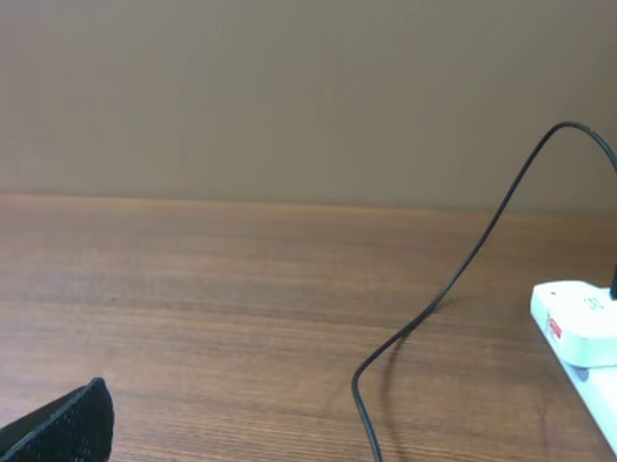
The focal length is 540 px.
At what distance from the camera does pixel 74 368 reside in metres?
0.415

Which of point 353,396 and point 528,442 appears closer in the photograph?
point 528,442

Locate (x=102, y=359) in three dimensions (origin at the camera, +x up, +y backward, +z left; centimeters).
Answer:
(-9.5, -42.2, 15.1)

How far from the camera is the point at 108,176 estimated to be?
717 millimetres

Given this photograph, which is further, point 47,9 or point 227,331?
point 47,9

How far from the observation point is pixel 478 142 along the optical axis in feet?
1.904

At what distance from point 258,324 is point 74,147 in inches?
16.04

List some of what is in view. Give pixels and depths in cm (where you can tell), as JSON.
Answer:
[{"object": "cable", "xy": [479, 246]}, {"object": "plug", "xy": [602, 323], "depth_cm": 31.8}]

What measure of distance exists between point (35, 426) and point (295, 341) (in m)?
0.345

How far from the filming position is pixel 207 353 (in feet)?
1.363

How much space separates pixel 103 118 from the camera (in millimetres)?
680

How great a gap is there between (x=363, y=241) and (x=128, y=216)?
0.285 metres

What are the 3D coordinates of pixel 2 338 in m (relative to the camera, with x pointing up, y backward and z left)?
(-0.085, -0.459, 0.240)

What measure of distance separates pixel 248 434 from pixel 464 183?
1.270ft

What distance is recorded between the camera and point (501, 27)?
1.711 ft

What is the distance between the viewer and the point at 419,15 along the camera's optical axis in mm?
536

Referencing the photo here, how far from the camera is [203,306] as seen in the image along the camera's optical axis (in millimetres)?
475

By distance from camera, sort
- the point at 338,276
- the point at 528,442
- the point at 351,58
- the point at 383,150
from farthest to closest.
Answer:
the point at 383,150 > the point at 351,58 > the point at 338,276 > the point at 528,442
